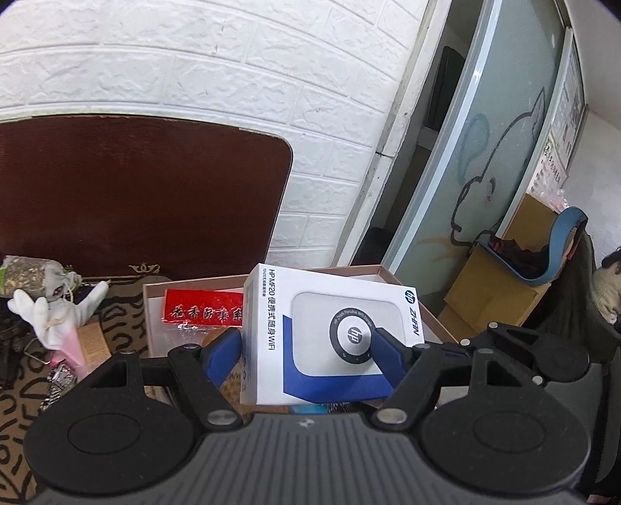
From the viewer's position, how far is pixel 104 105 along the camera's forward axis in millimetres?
251

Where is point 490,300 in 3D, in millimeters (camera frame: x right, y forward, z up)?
(663, 877, -134)

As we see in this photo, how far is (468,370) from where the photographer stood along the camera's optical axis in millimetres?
82

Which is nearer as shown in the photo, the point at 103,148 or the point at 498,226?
the point at 103,148

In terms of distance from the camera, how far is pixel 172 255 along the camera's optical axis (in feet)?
1.260

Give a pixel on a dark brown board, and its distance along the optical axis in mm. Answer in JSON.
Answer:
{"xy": [136, 187], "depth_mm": 304}

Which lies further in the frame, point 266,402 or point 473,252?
point 473,252

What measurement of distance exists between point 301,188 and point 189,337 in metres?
0.336

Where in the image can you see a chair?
[557, 250]

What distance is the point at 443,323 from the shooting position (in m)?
1.077

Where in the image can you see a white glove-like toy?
(51, 315)

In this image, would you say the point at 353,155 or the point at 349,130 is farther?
the point at 353,155

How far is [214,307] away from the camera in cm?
25.0

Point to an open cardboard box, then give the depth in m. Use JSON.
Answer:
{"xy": [155, 311], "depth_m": 0.227}

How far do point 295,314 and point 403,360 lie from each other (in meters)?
0.056

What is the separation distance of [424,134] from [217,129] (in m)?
1.861

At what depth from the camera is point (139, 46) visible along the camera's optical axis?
0.230m

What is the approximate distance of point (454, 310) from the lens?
101.4 cm

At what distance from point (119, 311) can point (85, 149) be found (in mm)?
206

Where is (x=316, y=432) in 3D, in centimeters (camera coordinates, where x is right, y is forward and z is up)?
(0.2, 5.5, -3.7)

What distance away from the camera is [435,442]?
48mm
